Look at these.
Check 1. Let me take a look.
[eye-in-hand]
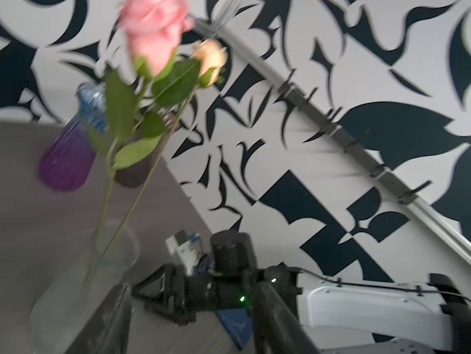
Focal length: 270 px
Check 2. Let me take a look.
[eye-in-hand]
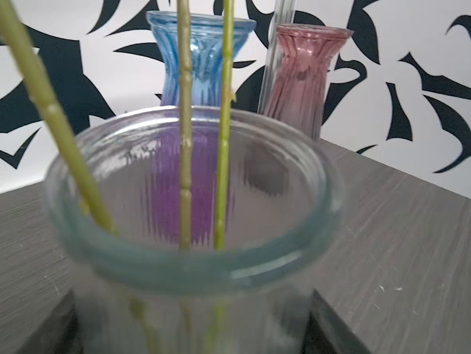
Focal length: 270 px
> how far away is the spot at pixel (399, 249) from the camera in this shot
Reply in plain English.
Roughly 37.6 cm.
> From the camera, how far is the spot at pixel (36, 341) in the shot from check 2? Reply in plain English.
Estimated at 6.3 cm.
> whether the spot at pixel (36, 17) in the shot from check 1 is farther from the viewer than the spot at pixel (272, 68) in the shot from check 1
Nope
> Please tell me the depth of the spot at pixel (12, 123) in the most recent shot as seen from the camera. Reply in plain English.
Approximately 32.3 cm.
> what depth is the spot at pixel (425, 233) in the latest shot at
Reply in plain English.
It's roughly 41.1 cm from the lens.
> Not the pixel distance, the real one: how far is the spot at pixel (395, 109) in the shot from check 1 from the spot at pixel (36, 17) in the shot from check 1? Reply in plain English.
84.5 cm
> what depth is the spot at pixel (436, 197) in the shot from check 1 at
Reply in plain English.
Close to 69.1 cm.
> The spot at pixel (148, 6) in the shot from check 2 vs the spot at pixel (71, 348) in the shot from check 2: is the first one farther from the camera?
Yep
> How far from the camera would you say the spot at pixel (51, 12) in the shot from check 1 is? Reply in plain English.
About 49.6 cm.
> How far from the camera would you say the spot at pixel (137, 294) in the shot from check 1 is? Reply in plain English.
47.7 cm from the camera.
